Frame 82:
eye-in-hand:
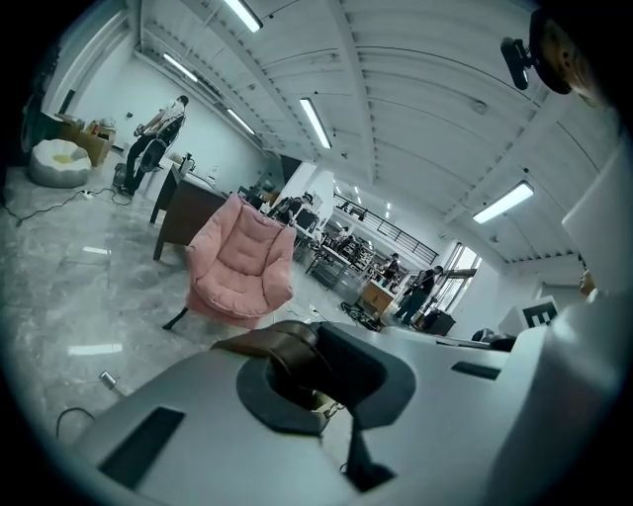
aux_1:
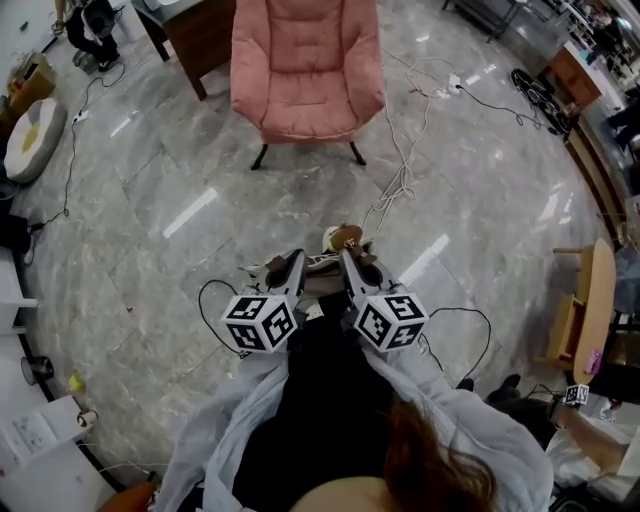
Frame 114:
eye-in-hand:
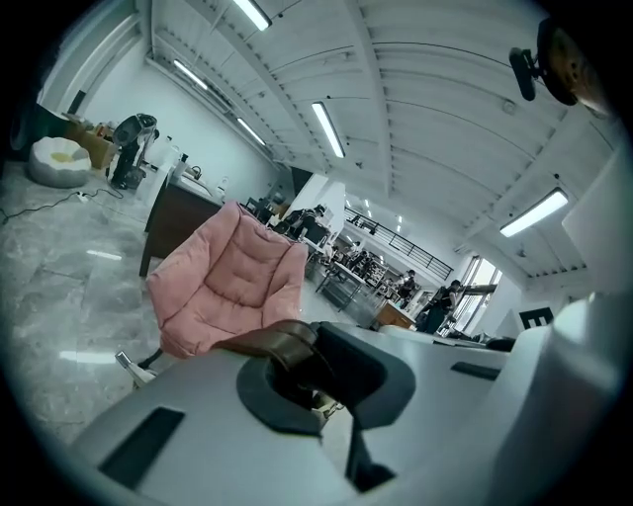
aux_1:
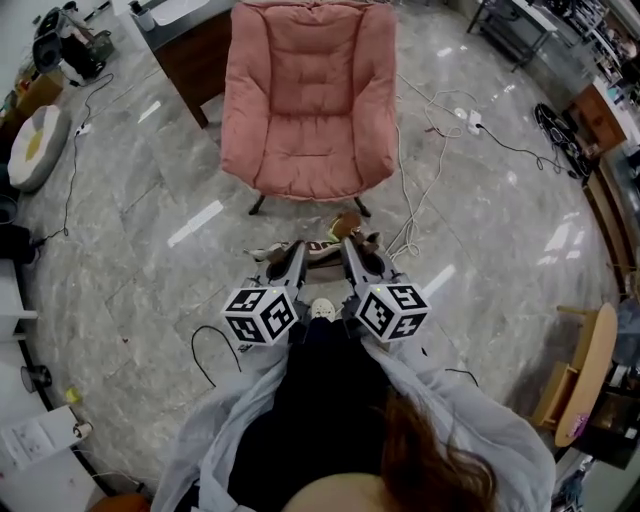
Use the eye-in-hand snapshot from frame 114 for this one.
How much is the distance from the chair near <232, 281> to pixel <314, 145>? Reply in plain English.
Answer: 3.69 m
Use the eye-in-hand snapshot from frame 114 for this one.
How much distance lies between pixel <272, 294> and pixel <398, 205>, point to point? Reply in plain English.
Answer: approx 3.22 m
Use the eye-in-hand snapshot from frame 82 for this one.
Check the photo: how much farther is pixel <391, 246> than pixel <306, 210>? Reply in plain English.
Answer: 0.77 m behind.
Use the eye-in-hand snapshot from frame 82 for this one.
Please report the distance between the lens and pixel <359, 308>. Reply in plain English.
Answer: That's 2.87 m.
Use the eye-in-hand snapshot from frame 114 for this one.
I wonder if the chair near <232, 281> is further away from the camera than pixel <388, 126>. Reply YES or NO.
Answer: NO
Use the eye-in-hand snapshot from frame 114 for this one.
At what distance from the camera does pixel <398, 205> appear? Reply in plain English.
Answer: Looks like 2.96 m.
